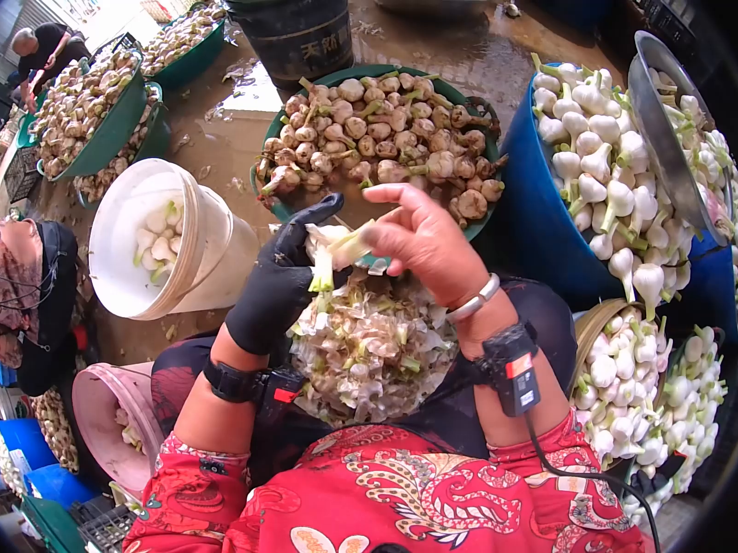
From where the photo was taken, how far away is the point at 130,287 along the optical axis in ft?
1.58

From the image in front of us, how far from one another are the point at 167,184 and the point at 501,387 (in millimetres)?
691

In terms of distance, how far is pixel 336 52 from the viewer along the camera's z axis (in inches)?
25.67

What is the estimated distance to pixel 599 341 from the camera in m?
0.31

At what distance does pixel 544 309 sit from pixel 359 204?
1.411 ft

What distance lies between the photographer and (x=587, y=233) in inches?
14.90

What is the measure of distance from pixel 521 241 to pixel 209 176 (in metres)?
0.93

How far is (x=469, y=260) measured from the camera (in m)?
0.22

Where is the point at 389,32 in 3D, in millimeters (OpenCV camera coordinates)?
(105, -940, 792)

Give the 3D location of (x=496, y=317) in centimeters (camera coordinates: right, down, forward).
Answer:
(10.5, 3.4, 21.4)

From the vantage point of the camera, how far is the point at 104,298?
364 mm

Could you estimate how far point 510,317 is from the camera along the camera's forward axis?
220 millimetres

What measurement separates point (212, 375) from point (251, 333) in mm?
64

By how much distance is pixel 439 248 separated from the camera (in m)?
0.22

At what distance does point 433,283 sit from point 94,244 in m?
0.66

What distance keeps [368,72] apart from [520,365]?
2.432 feet

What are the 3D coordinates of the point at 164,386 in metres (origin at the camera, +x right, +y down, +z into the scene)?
(-0.242, 0.137, 0.256)

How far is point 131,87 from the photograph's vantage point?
0.48 meters
